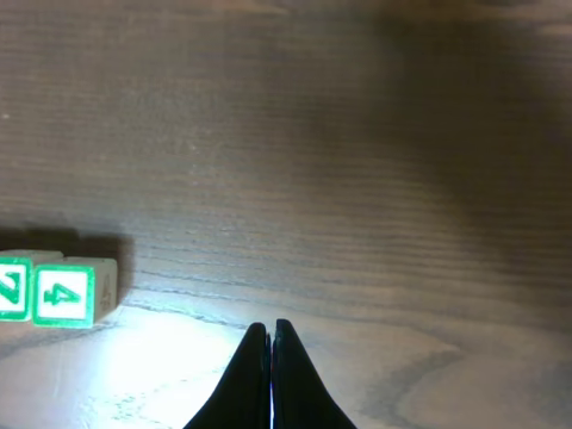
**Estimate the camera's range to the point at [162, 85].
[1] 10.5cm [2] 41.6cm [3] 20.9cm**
3

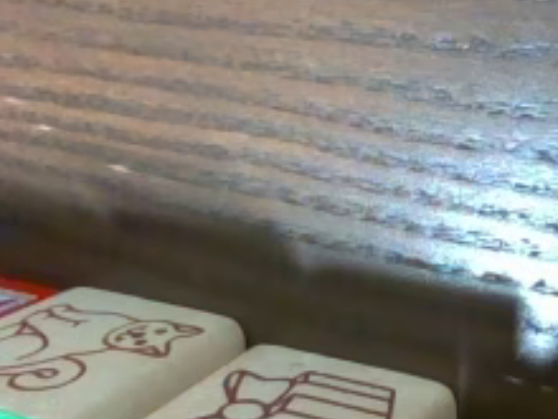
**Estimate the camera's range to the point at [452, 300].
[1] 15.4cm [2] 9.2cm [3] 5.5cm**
2

